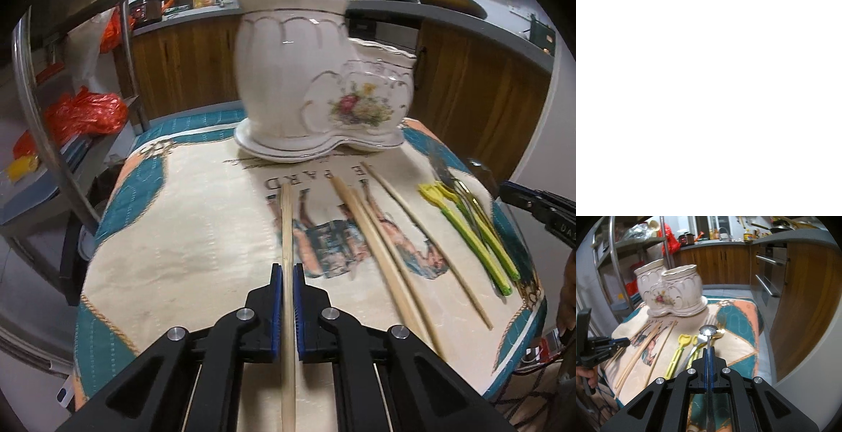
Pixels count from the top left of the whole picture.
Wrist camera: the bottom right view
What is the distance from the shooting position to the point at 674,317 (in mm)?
263

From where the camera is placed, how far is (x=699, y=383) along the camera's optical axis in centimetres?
7.0

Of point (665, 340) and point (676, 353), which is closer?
point (676, 353)

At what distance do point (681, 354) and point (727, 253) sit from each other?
1.520 m

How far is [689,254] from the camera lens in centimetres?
127.7

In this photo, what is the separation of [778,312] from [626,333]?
0.729 metres

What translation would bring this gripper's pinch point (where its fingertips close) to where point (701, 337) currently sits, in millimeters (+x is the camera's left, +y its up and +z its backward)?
(14, 17, -57)

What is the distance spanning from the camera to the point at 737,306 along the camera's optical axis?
0.260 meters

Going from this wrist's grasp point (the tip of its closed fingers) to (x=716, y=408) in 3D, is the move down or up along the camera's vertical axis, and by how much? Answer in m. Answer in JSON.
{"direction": "down", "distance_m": 0.069}

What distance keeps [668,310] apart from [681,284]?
3.60 inches

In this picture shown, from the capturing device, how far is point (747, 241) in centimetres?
95.6

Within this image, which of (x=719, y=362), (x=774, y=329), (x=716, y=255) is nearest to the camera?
(x=719, y=362)

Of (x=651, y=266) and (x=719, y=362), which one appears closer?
(x=719, y=362)

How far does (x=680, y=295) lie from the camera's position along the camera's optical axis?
0.196m

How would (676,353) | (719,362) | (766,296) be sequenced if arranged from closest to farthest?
(719,362)
(676,353)
(766,296)

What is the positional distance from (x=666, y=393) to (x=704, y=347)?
119 mm

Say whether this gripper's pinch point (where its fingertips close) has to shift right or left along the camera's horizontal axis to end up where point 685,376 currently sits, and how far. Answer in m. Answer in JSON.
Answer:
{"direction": "left", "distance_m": 0.019}

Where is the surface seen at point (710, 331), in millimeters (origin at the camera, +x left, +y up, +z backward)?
(-2, -7, -140)

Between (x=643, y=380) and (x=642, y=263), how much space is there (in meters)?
1.006

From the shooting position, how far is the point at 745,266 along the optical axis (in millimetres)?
1259

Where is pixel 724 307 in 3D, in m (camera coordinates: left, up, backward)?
(-0.040, 0.047, -0.264)

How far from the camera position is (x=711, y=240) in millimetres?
1454

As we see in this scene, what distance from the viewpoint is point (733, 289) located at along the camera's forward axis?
1557 millimetres

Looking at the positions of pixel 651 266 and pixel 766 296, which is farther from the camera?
pixel 766 296

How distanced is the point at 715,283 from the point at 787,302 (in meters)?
1.329

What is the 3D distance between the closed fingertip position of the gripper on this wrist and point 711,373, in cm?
4.9

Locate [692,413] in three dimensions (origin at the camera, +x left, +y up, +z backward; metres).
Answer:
(0.022, -0.114, -0.097)
